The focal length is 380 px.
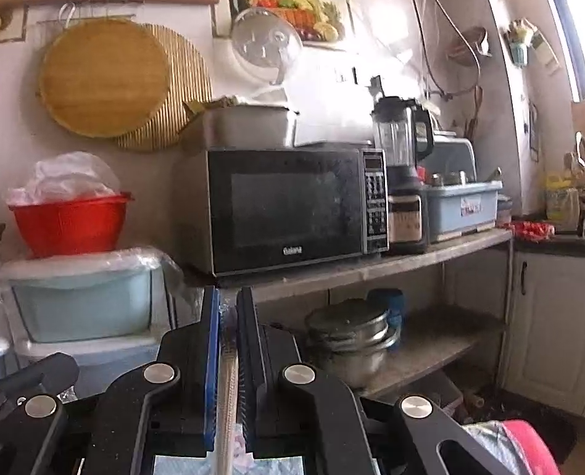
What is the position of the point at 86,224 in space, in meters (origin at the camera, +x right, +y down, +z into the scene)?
(-0.399, -0.020, 0.661)

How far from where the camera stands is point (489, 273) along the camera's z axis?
1.37 m

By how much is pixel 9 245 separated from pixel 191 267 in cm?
49.8

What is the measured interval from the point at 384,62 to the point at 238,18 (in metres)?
0.63

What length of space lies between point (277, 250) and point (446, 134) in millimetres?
911

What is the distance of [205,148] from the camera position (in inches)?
30.10

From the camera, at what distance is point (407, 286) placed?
1.50 m

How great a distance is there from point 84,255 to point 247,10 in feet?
3.11

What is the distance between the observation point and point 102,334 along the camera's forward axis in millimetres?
677

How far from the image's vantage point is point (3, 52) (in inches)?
29.22

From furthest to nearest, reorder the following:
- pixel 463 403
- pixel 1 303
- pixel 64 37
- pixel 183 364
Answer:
pixel 463 403 → pixel 64 37 → pixel 1 303 → pixel 183 364

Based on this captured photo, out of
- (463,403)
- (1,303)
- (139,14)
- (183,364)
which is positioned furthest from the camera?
(463,403)

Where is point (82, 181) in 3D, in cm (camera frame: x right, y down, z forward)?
(-44.2, -11.5, 71.1)

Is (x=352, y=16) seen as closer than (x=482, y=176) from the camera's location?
Yes

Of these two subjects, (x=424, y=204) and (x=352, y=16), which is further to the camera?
(x=352, y=16)

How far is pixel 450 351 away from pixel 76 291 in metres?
1.10

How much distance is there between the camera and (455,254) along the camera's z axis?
3.519ft

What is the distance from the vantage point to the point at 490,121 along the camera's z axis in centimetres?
151.0

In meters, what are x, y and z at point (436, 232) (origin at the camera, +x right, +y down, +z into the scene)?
(0.451, -0.008, 1.124)

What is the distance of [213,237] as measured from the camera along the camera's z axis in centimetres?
73.5

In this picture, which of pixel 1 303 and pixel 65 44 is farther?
pixel 65 44

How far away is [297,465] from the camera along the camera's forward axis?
0.50 m

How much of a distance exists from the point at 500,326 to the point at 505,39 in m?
1.25
